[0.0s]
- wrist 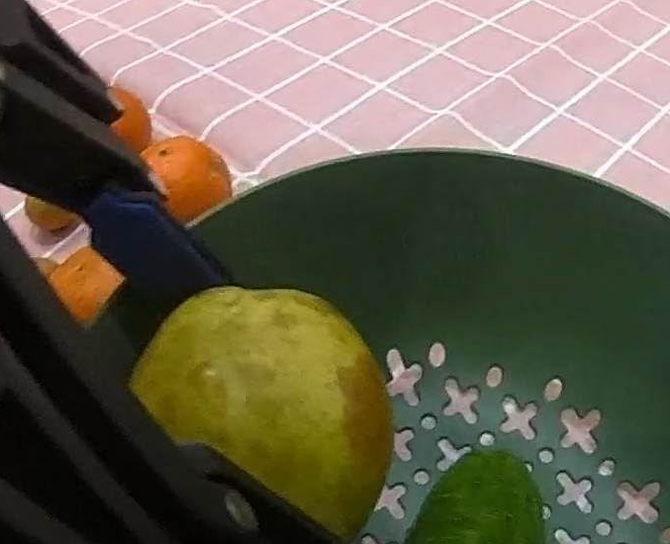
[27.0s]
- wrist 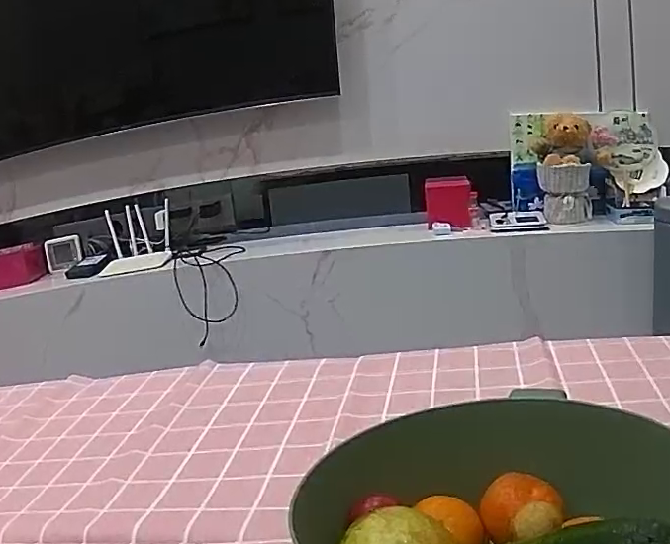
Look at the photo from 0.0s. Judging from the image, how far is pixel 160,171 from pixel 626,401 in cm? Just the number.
18.6
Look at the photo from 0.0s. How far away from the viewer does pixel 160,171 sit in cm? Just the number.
27.6
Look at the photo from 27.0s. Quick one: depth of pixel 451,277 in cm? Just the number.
183.2
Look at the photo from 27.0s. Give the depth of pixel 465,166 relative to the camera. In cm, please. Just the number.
205.2
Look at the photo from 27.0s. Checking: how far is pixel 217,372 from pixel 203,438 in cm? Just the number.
16.3
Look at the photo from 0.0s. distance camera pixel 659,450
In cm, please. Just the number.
20.7
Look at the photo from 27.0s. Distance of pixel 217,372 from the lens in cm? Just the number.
75.7
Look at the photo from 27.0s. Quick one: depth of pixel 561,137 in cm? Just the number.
188.6
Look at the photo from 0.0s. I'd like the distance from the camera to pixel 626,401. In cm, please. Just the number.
21.7
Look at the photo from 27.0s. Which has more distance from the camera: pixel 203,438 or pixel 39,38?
pixel 39,38
